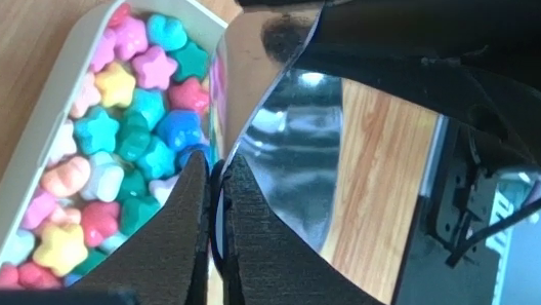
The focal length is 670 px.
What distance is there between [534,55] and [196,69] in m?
0.250

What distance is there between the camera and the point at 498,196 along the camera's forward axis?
1.910 ft

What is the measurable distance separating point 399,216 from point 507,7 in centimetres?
38.2

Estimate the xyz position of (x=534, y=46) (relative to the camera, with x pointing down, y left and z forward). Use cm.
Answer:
(-2.0, -4.8, 12.5)

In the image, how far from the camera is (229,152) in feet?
0.467

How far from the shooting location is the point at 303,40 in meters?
0.162

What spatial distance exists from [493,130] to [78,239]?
0.688 ft

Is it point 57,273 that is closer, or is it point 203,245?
point 203,245

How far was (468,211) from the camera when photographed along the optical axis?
0.553 meters

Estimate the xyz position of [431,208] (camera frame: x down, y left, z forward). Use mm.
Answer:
(42, -122, 526)

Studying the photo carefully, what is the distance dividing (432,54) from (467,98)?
1.1cm

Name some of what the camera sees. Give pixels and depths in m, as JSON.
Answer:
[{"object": "star candies", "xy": [119, 155], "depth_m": 0.322}]

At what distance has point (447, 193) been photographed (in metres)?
0.532

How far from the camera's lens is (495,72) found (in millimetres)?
123

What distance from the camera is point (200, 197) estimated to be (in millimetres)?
116

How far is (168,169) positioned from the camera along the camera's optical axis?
0.339 metres

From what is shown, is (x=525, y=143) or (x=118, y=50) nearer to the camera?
(x=525, y=143)
